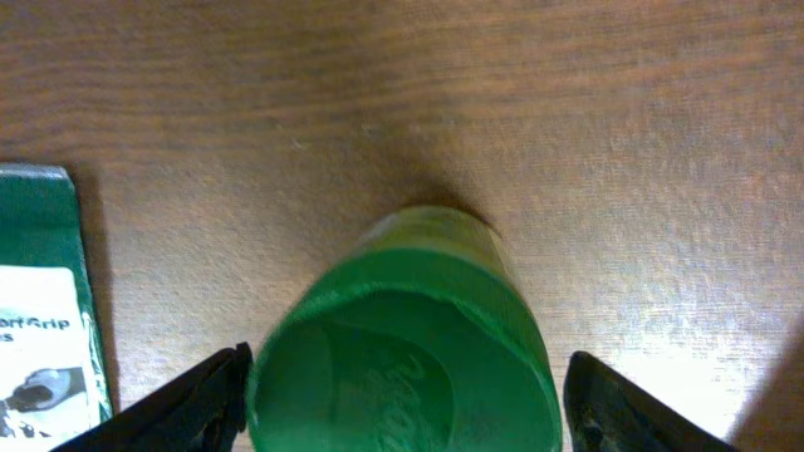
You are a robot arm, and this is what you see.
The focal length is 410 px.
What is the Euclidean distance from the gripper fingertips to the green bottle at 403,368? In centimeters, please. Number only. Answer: 1.7
